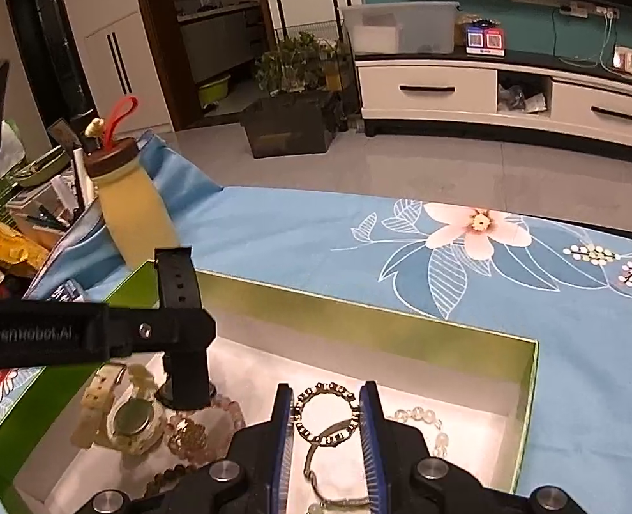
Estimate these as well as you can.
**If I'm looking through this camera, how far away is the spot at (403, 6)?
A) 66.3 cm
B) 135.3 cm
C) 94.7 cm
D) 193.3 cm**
B

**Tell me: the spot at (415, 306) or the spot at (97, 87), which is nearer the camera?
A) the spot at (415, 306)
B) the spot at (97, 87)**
A

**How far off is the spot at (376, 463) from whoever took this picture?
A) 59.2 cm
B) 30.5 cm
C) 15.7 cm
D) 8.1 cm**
D

